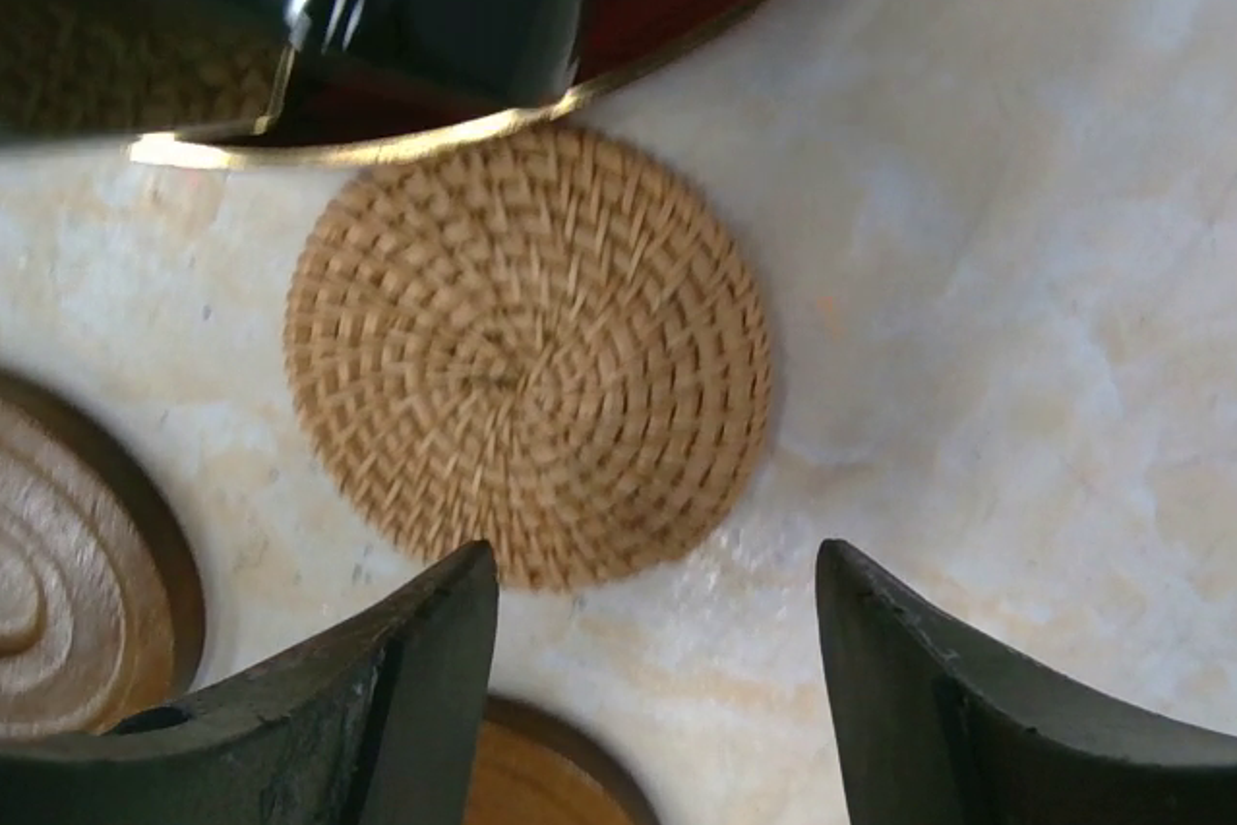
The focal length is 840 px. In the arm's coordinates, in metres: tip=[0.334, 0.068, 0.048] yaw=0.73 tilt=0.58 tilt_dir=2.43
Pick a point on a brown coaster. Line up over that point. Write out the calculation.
Brown coaster: pixel (525, 334)
Spot straight below the gripper: (668, 503)
Offset right in the picture ≈ -0.029 m
Offset up in the picture ≈ 0.035 m
Picture right, in the arm's axes = (cos(yaw), sin(yaw)) = (cos(0.73), sin(0.73)) = (0.745, 0.667)
Picture up, in the arm's axes = (-sin(yaw), cos(yaw)) = (-0.667, 0.745)
Move = offset right × picture right + offset up × picture up = -0.029 × (0.745, 0.667) + 0.035 × (-0.667, 0.745) = (-0.045, 0.007) m
Target = tip + move = (0.334, 0.068) + (-0.045, 0.007) = (0.289, 0.075) m
Distance to move = √((-0.045)² + 0.007²) = 0.046 m
Already lined up (within 0.02 m)? 0.046 ≥ 0.02, so no
